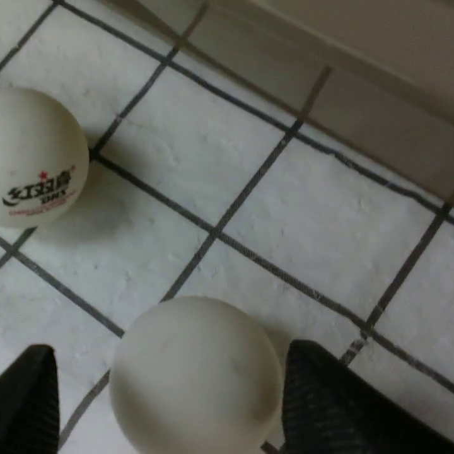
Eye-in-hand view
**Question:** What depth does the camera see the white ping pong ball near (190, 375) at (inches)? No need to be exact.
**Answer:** 5 inches

